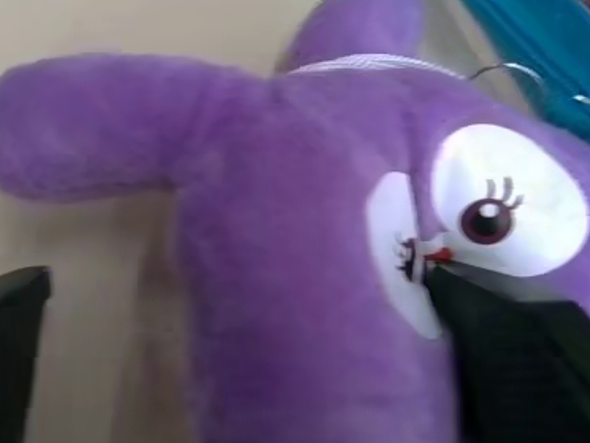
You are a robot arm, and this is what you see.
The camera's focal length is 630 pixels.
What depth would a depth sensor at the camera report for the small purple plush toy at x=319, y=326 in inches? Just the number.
4
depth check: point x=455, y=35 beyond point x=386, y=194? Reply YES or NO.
YES
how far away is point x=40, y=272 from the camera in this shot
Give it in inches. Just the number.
4
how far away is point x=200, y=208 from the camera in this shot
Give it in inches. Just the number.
4
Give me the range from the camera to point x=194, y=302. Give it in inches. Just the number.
3
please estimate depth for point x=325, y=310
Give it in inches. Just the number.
4
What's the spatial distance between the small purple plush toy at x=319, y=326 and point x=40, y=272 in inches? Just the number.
2
